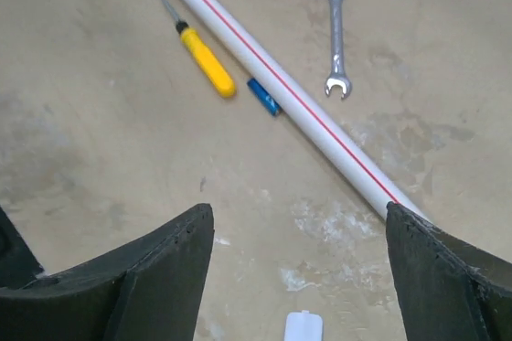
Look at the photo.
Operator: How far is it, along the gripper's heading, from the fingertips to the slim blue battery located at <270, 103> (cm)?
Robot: 19.1 centimeters.
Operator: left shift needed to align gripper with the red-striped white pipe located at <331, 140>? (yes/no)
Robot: No.
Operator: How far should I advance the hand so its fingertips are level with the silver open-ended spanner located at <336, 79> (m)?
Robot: 0.217 meters.
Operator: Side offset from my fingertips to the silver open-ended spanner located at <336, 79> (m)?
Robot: Right 0.034 meters.
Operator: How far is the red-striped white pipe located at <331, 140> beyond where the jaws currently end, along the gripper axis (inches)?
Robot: 5.6 inches.
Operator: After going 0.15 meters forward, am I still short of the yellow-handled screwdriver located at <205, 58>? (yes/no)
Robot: Yes.
